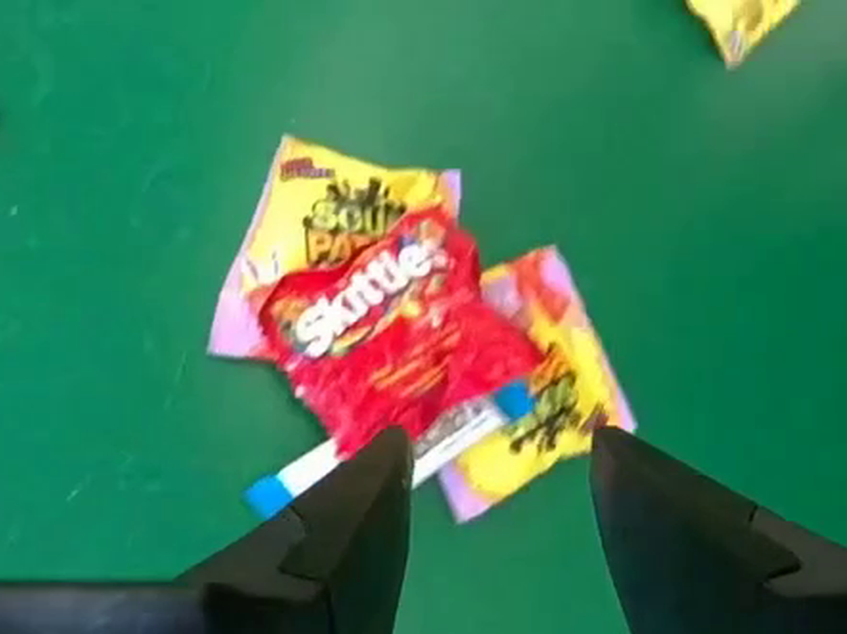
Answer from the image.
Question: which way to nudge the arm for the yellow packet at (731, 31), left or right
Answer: Right.

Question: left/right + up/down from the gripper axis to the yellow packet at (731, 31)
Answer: 5.0 in right / 3.9 in up.

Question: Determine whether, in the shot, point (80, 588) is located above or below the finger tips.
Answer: Below.

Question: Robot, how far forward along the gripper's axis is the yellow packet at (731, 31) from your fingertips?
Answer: 9.7 in.

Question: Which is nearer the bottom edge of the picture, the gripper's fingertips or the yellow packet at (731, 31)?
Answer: The gripper's fingertips.

